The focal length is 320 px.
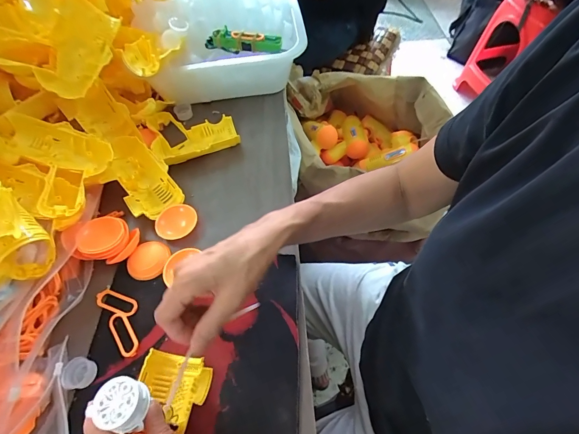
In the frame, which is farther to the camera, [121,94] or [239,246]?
[121,94]

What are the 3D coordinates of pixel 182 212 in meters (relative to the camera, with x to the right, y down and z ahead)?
(-0.145, -0.006, 0.436)

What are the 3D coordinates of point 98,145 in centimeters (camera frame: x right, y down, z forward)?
(-25.4, -9.5, 42.7)

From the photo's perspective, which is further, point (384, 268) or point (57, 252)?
point (384, 268)

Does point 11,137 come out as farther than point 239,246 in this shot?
Yes

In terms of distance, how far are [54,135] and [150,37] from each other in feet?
0.683

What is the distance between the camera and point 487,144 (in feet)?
0.831

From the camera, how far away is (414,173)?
0.364 m

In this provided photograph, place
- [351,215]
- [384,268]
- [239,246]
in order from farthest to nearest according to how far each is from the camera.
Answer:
[384,268], [351,215], [239,246]

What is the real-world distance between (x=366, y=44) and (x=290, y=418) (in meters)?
1.095

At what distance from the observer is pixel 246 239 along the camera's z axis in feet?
0.959

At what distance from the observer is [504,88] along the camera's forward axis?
0.240m

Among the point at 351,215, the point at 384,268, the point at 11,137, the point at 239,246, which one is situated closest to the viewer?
the point at 239,246

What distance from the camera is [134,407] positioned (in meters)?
0.243

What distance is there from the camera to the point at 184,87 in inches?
20.31

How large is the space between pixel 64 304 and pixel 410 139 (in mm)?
760

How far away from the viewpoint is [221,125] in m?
0.526

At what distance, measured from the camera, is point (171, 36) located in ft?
1.675

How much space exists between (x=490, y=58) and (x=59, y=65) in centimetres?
182.2

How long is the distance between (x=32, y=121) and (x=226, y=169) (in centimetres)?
25.7

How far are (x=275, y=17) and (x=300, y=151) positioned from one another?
25.0 cm

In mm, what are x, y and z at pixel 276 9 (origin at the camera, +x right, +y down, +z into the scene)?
(-23, -365, 568)

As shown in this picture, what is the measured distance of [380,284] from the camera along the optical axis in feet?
1.654
